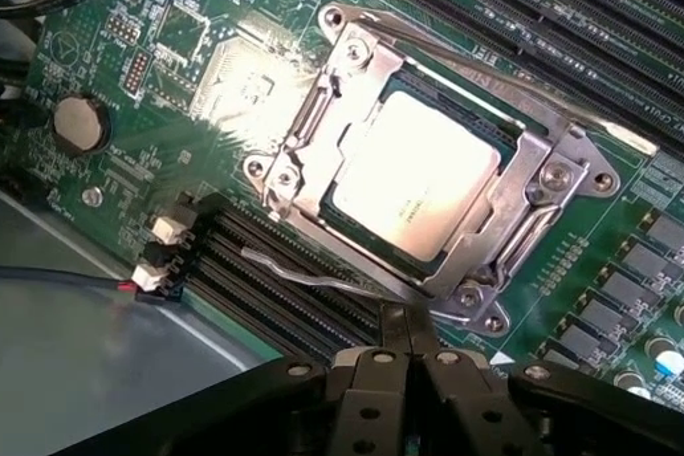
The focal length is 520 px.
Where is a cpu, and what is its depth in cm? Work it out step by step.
Pixel: (410, 179)
Opposite edges: (379, 235), (452, 120)
Size in pixels = sqrt((452 - 379)^2 + (235 - 120)^2) = 136 px
Real size: about 4.2 cm
Distance from the camera = focal length * real size / size in pixels = 520 * 4.2 / 136 = 16.1 cm
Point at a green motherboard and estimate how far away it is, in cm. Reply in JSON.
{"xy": [178, 33], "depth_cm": 17.6}
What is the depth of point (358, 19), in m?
0.156
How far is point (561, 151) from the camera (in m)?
0.150
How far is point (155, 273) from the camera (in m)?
0.178
